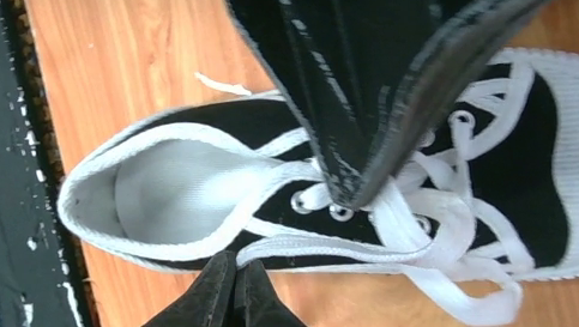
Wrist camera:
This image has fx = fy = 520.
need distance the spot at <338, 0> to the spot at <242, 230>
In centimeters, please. 9.2 cm
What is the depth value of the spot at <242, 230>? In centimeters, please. 18.6 cm
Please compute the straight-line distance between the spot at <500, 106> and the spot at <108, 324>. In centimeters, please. 23.6 cm
